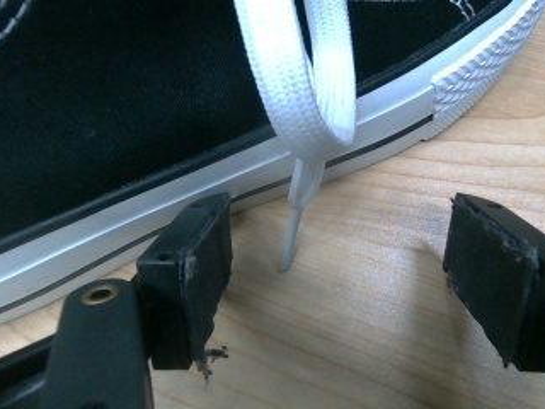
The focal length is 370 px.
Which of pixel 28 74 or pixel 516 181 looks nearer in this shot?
pixel 28 74

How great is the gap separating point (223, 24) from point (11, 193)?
2.46 inches

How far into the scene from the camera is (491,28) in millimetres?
103

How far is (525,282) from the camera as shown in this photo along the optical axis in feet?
0.201

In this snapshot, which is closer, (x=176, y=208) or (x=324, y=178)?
(x=176, y=208)

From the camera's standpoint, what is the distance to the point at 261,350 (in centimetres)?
10.0

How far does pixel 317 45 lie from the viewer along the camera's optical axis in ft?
0.283

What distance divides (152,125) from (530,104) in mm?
134

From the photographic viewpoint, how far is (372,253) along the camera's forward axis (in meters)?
0.110

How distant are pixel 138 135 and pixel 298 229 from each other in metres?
0.053

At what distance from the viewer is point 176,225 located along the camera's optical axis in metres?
0.077

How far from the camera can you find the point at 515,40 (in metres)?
0.110

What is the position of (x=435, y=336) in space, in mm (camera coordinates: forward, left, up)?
(97, -44, -36)

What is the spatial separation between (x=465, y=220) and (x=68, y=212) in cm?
9.6

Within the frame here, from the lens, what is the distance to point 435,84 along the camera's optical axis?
0.337 feet

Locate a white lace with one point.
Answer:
(309,84)

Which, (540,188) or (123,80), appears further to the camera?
(540,188)

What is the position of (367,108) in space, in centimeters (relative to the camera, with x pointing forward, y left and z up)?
(10.1, -2.6, 2.7)
